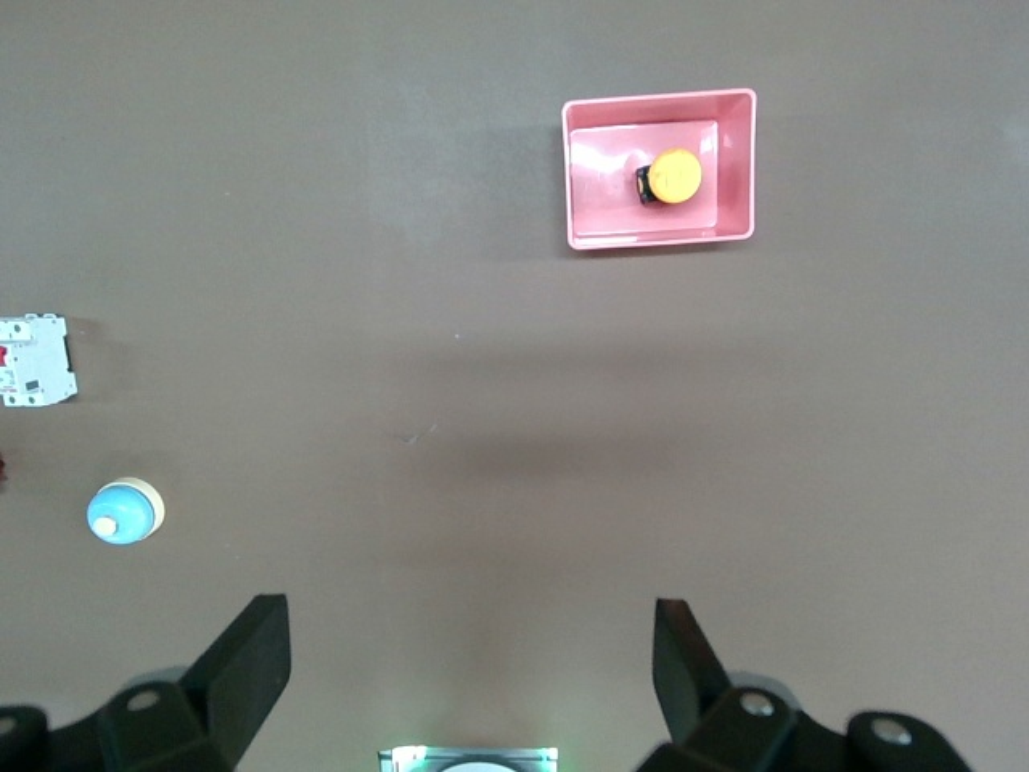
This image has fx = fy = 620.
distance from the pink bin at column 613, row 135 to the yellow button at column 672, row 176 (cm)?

Close to 9.7 cm.

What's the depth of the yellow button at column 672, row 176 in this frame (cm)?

Depth: 45.9 cm.

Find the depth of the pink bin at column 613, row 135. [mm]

About 529 mm.

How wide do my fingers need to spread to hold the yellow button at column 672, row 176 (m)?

0.040 m

